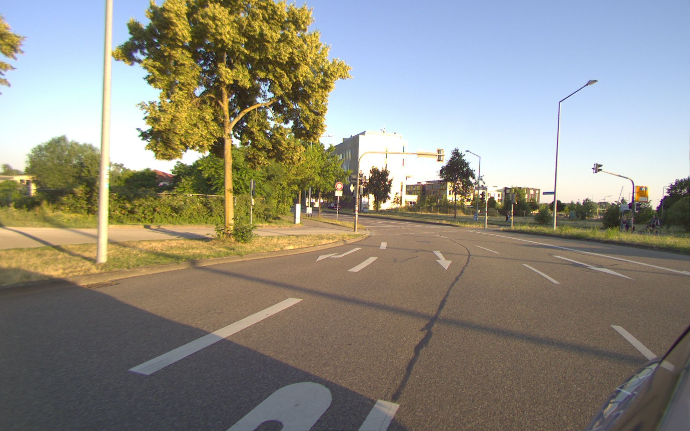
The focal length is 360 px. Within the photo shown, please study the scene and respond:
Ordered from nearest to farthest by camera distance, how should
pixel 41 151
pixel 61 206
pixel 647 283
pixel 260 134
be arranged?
pixel 647 283 → pixel 260 134 → pixel 61 206 → pixel 41 151

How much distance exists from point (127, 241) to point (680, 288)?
14792 mm

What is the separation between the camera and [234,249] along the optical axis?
1101cm

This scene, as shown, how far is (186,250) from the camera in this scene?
10.5m

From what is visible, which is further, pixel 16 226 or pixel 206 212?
pixel 206 212

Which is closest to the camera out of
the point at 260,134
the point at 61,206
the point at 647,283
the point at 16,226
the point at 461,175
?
the point at 647,283

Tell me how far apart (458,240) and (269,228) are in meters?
10.7

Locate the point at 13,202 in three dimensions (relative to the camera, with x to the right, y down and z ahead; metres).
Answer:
(-17.09, -0.43, 18.65)

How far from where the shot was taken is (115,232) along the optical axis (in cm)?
1391

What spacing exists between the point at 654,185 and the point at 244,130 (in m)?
39.5

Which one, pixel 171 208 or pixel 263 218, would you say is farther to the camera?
pixel 263 218

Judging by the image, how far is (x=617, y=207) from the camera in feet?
137

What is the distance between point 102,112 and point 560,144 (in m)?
28.5

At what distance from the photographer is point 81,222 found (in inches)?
631

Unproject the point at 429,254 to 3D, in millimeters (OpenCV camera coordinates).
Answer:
(3016, 1410, 12040)

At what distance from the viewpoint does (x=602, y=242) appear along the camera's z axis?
18.0 metres

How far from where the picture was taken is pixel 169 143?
31.2 ft

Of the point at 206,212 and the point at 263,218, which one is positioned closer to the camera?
the point at 206,212

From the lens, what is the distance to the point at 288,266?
8781 mm

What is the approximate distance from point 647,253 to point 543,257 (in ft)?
17.1

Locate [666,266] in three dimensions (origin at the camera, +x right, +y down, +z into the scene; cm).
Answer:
(961, 157, 1050)

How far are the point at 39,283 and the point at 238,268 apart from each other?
3.57 metres

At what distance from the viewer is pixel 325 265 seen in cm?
916
